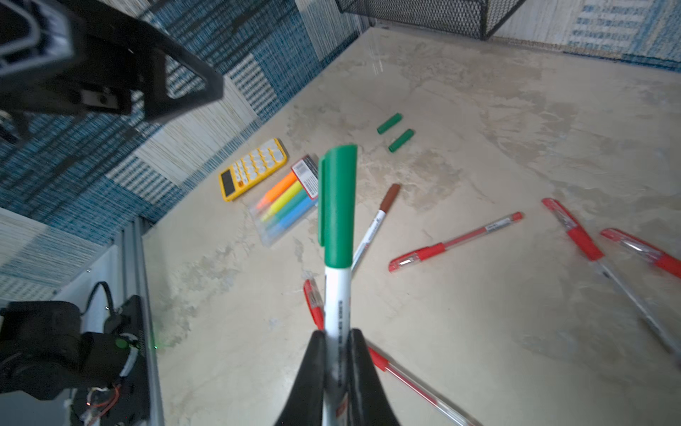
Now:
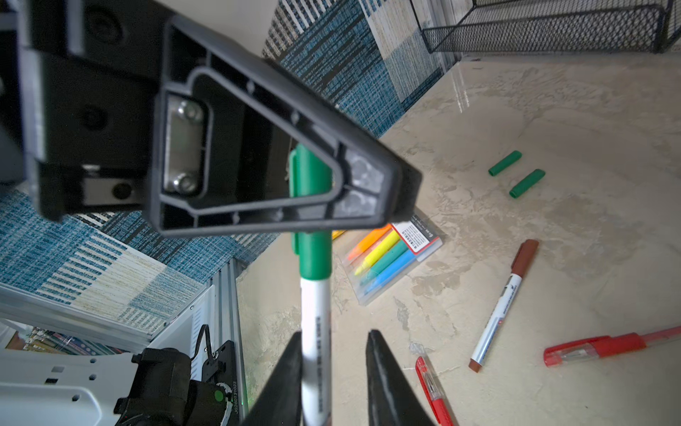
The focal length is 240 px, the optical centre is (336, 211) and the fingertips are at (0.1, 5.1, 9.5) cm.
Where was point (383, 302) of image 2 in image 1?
[284, 242]
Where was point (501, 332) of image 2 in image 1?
[366, 253]
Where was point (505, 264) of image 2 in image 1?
[377, 204]
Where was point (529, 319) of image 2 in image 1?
[385, 242]
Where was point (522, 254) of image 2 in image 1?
[388, 195]
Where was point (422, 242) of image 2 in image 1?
[319, 189]
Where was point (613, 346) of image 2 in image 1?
[428, 253]
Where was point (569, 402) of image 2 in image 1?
[399, 292]
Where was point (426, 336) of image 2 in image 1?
[314, 264]
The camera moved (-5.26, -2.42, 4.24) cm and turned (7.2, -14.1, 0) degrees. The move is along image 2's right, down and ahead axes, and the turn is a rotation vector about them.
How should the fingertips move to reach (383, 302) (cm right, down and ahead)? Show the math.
Match in image 1: (284, 242)
Lens distortion: small
With the camera's turn undone = (284, 242) rotated by (-7.2, 14.1, 0) degrees = (343, 272)
Disparity in x = 343 - 383 = -40 px
Pixels from centre = 343 - 336 = 7 px
Depth = (focal length * move right - pixels from centre * move ahead) / disparity = (240 * (-5.26) - 7 * 4.24) / (-40) = (-1262.4 - 29.68) / (-40) = -1292.08 / (-40) = 32.3 cm
Right of the camera ≈ 6.3 cm
Down from the camera ≈ 11.4 cm
From the fingertips = (right, down, depth) - fingertips = (6.3, 11.4, 32.3) - (0.1, 5.1, 9.5) = (6.2, 6.3, 22.8) cm
Between the fingers? no
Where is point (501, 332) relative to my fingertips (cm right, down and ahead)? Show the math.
Match in image 1: (366, 253)
Lens distortion: small
With the camera's turn undone = (366, 253) rotated by (-7.2, 14.1, 0) degrees = (431, 289)
Disparity in x = 431 - 501 = -70 px
Pixels from centre = 431 - 336 = 95 px
Depth = (focal length * move right - pixels from centre * move ahead) / disparity = (240 * (-5.26) - 95 * 4.24) / (-70) = (-1262.4 - 402.8) / (-70) = -1665.2 / (-70) = 23.8 cm
Right of the camera ≈ 16.5 cm
Down from the camera ≈ 11.2 cm
From the fingertips = (right, down, depth) - fingertips = (16.5, 11.2, 23.8) - (0.1, 5.1, 9.5) = (16.4, 6.1, 14.3) cm
Between the fingers? no
